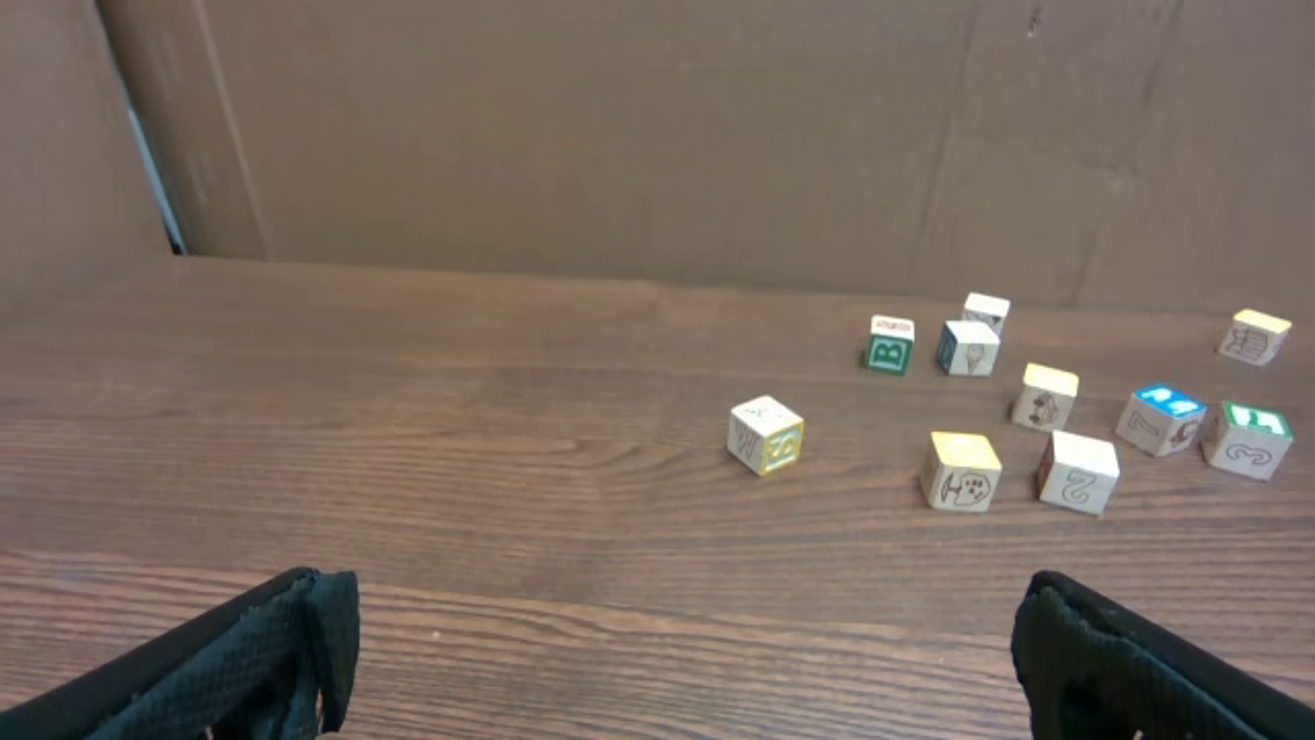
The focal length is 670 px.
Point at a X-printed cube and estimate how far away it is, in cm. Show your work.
Location: (1161, 418)
Opposite edges: (1146, 451), (1176, 390)
Size in the image = sqrt((1176 - 1146)**2 + (451 - 390)**2) = 68 px
Real size ~ 4.1 cm
Distance from the camera = focal length * real size / size in the image = 670 * 4.1 / 68 = 40.4 cm
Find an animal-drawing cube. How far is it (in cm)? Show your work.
Location: (960, 465)
Opposite edges: (957, 511), (963, 435)
Size in the image = sqrt((963 - 957)**2 + (511 - 435)**2) = 76 px
Real size ~ 4.1 cm
Distance from the camera = focal length * real size / size in the image = 670 * 4.1 / 76 = 36.1 cm
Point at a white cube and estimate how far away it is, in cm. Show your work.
Location: (1079, 461)
Opposite edges: (1069, 506), (1086, 438)
Size in the image = sqrt((1086 - 1069)**2 + (506 - 438)**2) = 70 px
Real size ~ 3.8 cm
Distance from the camera = focal length * real size / size in the image = 670 * 3.8 / 70 = 36.4 cm
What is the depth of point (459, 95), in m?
0.586
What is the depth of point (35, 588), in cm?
30.2
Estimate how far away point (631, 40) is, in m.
0.542
